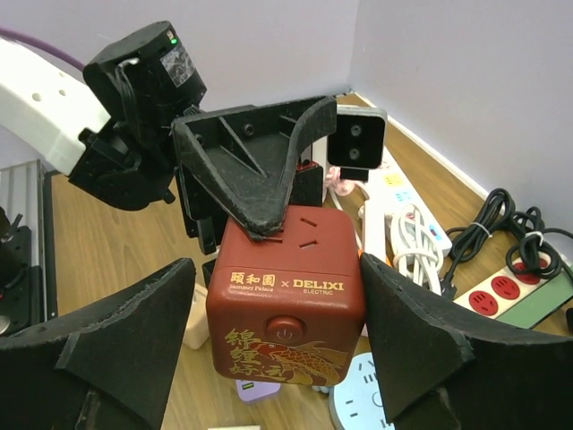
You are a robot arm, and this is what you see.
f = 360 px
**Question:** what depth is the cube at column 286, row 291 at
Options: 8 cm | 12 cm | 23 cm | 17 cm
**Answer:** 12 cm

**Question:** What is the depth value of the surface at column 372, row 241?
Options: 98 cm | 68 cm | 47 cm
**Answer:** 47 cm

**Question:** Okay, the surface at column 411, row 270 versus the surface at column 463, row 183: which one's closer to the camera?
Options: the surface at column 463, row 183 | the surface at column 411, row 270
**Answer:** the surface at column 411, row 270

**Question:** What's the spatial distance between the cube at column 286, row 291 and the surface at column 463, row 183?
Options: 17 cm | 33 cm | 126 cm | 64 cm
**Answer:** 64 cm

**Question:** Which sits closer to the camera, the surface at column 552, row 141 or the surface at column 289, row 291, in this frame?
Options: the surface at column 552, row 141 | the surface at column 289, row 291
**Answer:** the surface at column 289, row 291

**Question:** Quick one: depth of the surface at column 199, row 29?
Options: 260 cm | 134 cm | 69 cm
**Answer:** 69 cm

